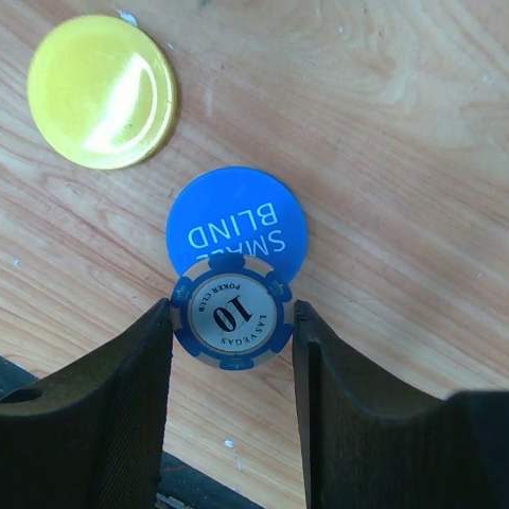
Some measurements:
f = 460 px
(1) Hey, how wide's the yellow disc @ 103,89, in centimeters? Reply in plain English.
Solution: The span of the yellow disc @ 103,89 from edge to edge is 5.0 cm.
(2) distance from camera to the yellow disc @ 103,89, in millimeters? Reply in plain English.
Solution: Relative to the camera, the yellow disc @ 103,89 sits at a depth of 151 mm.
